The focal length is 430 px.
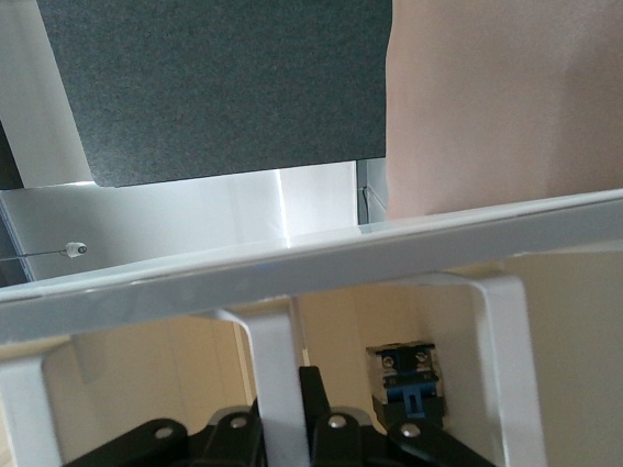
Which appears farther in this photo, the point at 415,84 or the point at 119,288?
the point at 415,84

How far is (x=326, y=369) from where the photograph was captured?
0.22 meters

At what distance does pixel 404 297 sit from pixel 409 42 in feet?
1.07

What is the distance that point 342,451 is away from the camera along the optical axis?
0.10 metres

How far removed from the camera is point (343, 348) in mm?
223

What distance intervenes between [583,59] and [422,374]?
0.17 metres

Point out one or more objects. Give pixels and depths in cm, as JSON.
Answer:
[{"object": "drawer handle", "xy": [276, 343], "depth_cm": 11.2}, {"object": "button", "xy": [410, 378], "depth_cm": 20.0}]

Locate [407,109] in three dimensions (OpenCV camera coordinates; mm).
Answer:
(106, -137, 470)

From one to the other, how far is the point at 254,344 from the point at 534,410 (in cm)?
8.3

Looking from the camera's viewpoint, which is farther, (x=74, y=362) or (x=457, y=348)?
(x=457, y=348)

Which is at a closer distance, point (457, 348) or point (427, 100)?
point (457, 348)

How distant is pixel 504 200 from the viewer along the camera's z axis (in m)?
0.29

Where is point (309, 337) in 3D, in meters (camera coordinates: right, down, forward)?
(-0.001, 0.055, 0.223)

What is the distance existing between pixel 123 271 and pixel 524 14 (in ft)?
0.84

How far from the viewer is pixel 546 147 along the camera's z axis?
239 mm

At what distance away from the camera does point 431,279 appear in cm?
12.9

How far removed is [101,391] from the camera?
0.450 feet

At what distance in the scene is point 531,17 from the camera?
0.24 meters
